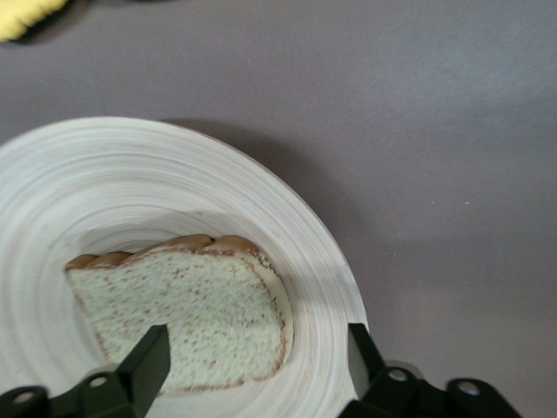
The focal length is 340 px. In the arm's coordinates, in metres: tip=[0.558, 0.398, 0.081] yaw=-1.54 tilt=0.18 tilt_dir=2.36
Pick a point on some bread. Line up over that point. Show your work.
Bread: at (218, 292)
Spot straight below the gripper: (271, 292)
Error right in the picture ≈ -0.033 m
Error up in the picture ≈ -0.001 m
Picture right, in the arm's axes = (cos(yaw), sin(yaw)) = (cos(-1.54), sin(-1.54)) = (0.031, -1.000)
Picture up, in the arm's axes = (-sin(yaw), cos(yaw)) = (1.000, 0.031)
Move = error right · picture right + error up · picture up = -0.033 · (0.031, -1.000) + (-0.001) · (1.000, 0.031) = (-0.002, 0.033) m
Target = tip + move = (0.558, 0.398) + (-0.002, 0.033) = (0.556, 0.431) m
Length of the move = √((-0.002)² + 0.033²) = 0.033 m
Lined up before moving (within 0.02 m)? 0.033 ≥ 0.02, so no
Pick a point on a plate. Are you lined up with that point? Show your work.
Plate: at (91, 185)
Spot straight below the gripper: (271, 292)
Error right in the picture ≈ -0.111 m
Error up in the picture ≈ 0.063 m
Picture right, in the arm's axes = (cos(yaw), sin(yaw)) = (cos(-1.54), sin(-1.54)) = (0.031, -1.000)
Picture up, in the arm's axes = (-sin(yaw), cos(yaw)) = (1.000, 0.031)
Move = error right · picture right + error up · picture up = -0.111 · (0.031, -1.000) + 0.063 · (1.000, 0.031) = (0.060, 0.113) m
Target = tip + move = (0.558, 0.398) + (0.060, 0.113) = (0.618, 0.511) m
Length of the move = √(0.060² + 0.113²) = 0.128 m
Lined up (within 0.02 m)? 0.128 ≥ 0.02, so no
